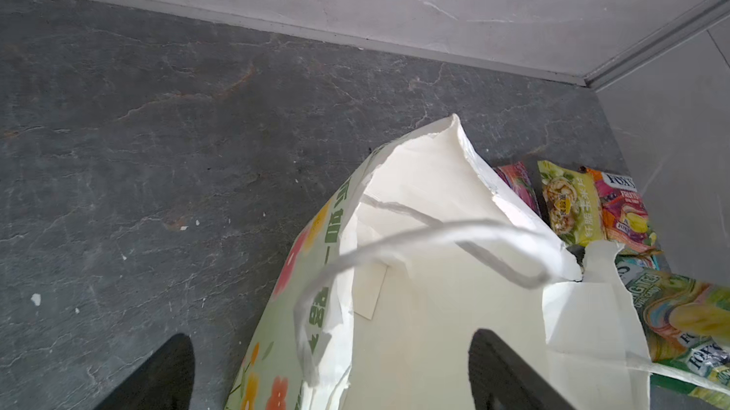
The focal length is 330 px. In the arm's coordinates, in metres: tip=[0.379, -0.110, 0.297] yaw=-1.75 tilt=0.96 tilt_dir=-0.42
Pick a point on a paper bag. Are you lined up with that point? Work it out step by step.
Paper bag: at (338, 359)
Where the gripper would land if lowered vertically: (240, 342)
Gap right in the image ≈ 0.016 m
Gap up in the image ≈ -0.003 m
Image right, in the arm's axes = (cos(yaw), sin(yaw)) = (cos(-1.75), sin(-1.75)) = (-0.178, -0.984)
Image up, in the arm's axes = (-sin(yaw), cos(yaw)) = (0.984, -0.178)
Move = gap right × image right + gap up × image up = 0.016 × (-0.178, -0.984) + (-0.003) × (0.984, -0.178) = (-0.006, -0.015) m
New position = tip + move = (0.379, -0.110) + (-0.006, -0.015) = (0.373, -0.125) m
Length of the move = √((-0.006)² + (-0.015)²) = 0.016 m
Lined up (within 0.02 m)? 0.016 < 0.02, so yes
